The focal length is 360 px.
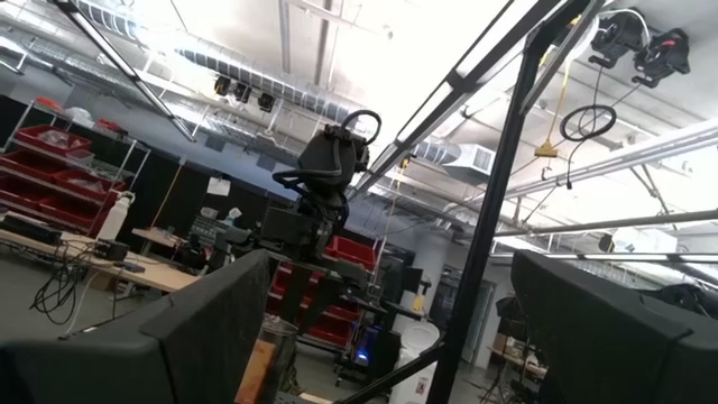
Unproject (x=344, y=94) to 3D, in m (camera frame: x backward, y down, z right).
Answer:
(-3.730, -1.138, -0.174)

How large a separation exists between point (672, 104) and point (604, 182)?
43.85 inches

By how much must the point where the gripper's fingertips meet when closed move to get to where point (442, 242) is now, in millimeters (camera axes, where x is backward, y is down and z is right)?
(-4893, 493, 1099)

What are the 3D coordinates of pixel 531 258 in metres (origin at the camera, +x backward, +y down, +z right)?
(-0.098, 0.014, 0.046)

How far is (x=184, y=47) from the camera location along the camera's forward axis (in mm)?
3378

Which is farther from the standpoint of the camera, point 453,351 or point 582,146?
point 582,146

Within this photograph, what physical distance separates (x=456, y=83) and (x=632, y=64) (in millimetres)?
1156

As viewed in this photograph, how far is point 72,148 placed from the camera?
142.70 inches

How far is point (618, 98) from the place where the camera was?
2554 mm

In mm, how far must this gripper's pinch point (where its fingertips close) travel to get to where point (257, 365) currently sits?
362

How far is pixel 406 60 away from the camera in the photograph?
2.96m

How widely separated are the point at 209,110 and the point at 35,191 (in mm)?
1951

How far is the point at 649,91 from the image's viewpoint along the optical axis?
2404 mm

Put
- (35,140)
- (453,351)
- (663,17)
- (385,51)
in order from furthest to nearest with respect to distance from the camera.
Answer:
(35,140) > (385,51) > (663,17) > (453,351)

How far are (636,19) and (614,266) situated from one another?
3.52 metres

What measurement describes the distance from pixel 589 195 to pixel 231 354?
171.13 inches

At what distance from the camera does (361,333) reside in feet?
12.90

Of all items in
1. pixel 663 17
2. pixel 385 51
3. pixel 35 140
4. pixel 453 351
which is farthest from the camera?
pixel 35 140

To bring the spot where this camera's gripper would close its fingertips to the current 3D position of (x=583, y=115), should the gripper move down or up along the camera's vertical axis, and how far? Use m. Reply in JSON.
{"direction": "up", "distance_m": 0.683}

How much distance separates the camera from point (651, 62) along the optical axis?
6.627 feet

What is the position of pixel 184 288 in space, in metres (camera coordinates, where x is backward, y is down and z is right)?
(-0.076, 0.018, -0.038)

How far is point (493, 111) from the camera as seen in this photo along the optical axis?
3.24 meters

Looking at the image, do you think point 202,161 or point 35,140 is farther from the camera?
point 202,161

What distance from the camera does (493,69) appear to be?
1.93 metres

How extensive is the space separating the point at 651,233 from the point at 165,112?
5845 mm

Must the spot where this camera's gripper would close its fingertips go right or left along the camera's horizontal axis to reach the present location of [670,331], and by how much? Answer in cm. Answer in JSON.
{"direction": "right", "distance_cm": 4.2}

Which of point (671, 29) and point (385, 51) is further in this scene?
point (385, 51)
